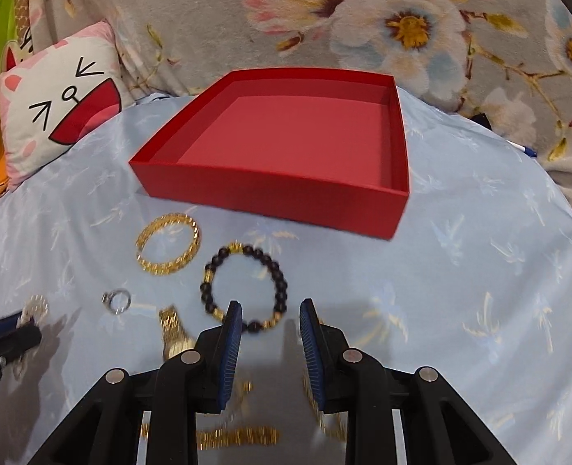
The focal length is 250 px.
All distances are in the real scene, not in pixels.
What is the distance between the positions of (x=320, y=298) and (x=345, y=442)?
0.091 m

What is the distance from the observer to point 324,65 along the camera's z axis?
1.197 ft

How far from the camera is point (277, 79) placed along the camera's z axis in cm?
33.1

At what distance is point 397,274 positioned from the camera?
0.168 meters

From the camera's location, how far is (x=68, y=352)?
0.120m

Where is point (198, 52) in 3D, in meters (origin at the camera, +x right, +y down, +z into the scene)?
(-0.165, -0.360, 0.390)

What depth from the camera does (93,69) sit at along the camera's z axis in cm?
35.0

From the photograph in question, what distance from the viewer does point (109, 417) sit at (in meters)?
0.040

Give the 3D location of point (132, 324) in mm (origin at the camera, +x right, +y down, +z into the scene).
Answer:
(-105, 62, 143)

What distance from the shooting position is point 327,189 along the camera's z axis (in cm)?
16.3

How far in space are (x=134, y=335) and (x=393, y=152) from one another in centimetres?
27.2

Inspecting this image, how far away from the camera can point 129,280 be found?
0.167 m

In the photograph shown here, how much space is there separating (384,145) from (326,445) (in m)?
0.274

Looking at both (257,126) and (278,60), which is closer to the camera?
(257,126)

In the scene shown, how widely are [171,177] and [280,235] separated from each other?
0.354 feet

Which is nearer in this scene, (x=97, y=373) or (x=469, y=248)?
(x=97, y=373)

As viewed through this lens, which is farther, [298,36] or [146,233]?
[298,36]

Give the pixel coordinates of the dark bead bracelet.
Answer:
(245, 286)
